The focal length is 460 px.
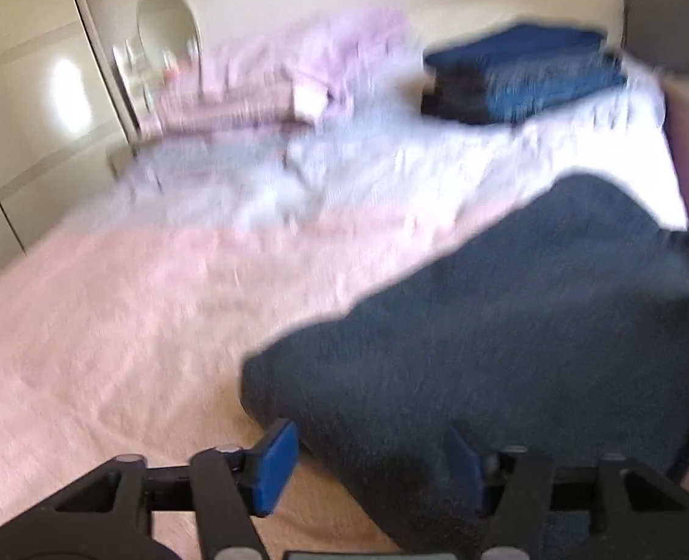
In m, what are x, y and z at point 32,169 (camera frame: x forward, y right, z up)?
(1.784, -1.510, 0.572)

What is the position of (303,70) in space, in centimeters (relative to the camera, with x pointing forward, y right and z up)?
(93.7, -9.5, 46.6)

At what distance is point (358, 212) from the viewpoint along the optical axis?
55.6cm

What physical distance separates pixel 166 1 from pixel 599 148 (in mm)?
1917

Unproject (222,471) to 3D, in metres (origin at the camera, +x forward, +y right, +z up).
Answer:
(0.090, -0.027, -0.040)

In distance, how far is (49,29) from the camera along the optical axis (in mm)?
1714

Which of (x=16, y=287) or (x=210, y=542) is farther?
(x=16, y=287)

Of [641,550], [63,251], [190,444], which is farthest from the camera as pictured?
[63,251]

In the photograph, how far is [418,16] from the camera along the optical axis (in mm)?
1098

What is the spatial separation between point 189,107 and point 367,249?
968mm

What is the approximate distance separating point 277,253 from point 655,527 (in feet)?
1.64

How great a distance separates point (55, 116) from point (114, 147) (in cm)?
38.5

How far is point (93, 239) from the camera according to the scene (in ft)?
3.03

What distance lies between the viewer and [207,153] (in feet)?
3.59

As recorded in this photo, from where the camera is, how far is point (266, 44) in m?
1.07

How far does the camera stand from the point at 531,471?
0.275ft

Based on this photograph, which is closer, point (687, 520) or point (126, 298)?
point (687, 520)

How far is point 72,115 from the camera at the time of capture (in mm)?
1920

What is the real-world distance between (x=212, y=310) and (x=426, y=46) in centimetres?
96.2

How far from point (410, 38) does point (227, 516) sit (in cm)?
124.4

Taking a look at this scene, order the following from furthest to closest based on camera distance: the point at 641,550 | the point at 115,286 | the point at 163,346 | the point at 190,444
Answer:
the point at 115,286
the point at 163,346
the point at 190,444
the point at 641,550

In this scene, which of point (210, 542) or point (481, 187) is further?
point (481, 187)

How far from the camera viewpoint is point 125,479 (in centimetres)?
8.1
